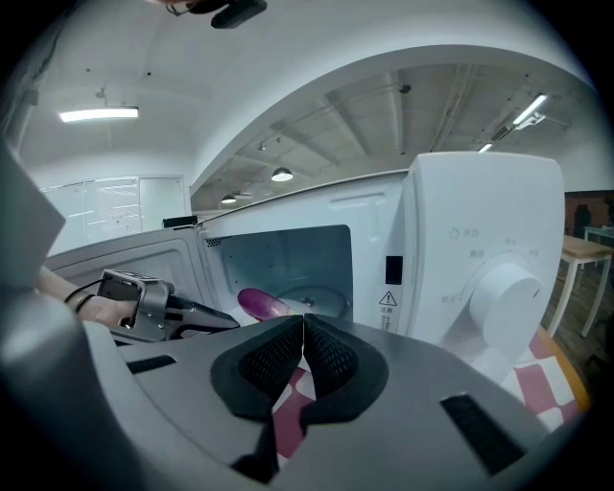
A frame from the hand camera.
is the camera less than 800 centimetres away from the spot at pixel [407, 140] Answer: Yes
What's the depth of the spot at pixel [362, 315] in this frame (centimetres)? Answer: 11.8 centimetres
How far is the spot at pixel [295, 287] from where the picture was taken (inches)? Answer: 16.5 inches
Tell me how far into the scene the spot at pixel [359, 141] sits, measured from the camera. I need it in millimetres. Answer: 4246 millimetres
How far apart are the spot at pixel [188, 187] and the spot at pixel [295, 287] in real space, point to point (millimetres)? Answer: 3584 millimetres
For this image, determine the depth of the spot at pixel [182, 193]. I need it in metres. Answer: 2.465 metres
